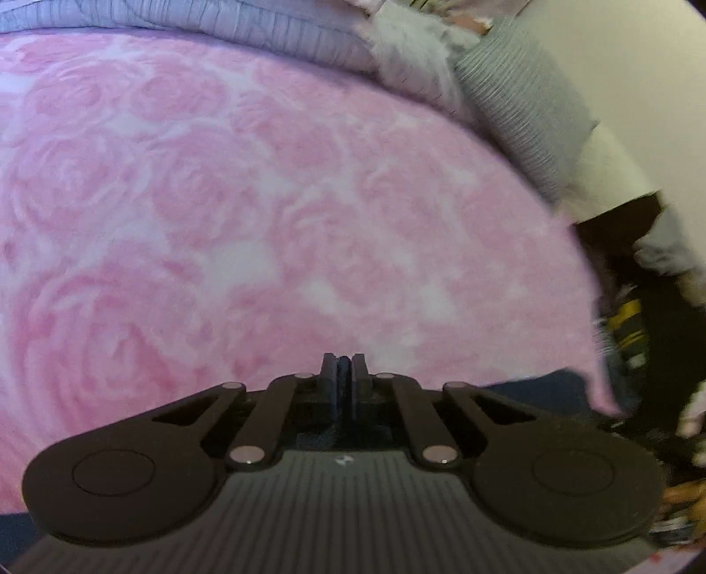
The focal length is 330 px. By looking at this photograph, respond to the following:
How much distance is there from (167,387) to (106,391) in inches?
1.31

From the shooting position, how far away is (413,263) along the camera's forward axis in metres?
0.30

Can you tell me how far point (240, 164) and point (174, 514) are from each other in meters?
0.26

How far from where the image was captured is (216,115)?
10.80 inches

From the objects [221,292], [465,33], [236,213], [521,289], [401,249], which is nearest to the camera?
[221,292]

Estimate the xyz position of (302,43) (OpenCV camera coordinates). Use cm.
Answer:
(-6.2, -34.8, 39.0)

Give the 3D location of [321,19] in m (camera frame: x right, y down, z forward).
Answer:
(-0.034, -0.374, 0.361)

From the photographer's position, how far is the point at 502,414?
0.08 meters

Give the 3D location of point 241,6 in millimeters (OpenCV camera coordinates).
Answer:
(-138, -367, 309)

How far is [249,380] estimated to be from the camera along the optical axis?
169mm

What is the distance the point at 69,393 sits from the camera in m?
0.11

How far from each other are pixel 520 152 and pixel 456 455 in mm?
747

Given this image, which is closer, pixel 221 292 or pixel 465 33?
pixel 221 292

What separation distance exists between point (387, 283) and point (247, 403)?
19.1 centimetres

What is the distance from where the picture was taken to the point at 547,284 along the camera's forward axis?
0.44m

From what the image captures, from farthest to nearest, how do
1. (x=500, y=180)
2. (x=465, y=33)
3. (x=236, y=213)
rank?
(x=465, y=33) → (x=500, y=180) → (x=236, y=213)

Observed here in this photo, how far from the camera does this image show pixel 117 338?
0.14 meters

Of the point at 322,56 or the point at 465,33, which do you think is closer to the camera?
the point at 322,56

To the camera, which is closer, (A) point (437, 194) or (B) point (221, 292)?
(B) point (221, 292)

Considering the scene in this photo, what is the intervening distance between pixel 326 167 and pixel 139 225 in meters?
0.19

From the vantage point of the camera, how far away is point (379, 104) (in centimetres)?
46.8

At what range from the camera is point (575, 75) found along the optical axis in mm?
796

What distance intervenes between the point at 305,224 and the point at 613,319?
1.963 ft
